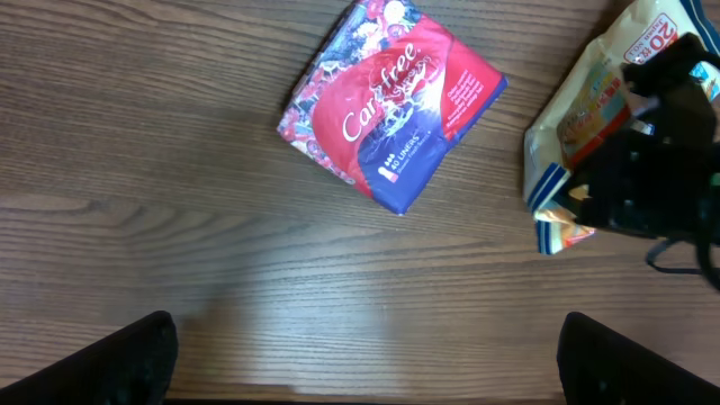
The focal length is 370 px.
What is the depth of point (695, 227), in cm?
21.5
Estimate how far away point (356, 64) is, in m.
0.248
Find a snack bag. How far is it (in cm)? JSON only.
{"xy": [574, 124], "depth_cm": 30.9}
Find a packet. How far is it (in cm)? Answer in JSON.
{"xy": [387, 107], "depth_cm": 25.5}
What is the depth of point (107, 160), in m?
0.297
